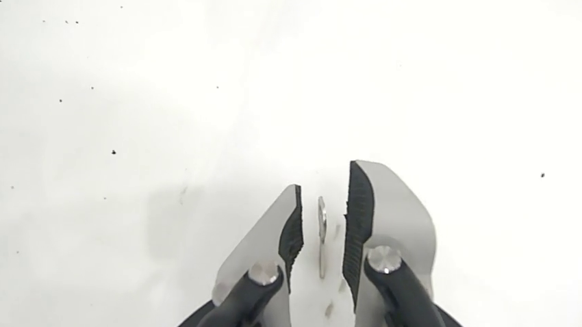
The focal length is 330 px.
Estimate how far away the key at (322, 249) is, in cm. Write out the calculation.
Real size ≈ 3.7 cm
Opposite edges: (322, 197), (322, 278)
Size in the image = 278 - 197 = 81 px
Distance = focal length · real size / size in the image = 330 · 3.7 / 81 = 15.1 cm
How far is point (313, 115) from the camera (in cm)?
15.4
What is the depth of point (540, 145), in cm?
15.2
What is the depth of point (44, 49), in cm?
15.9
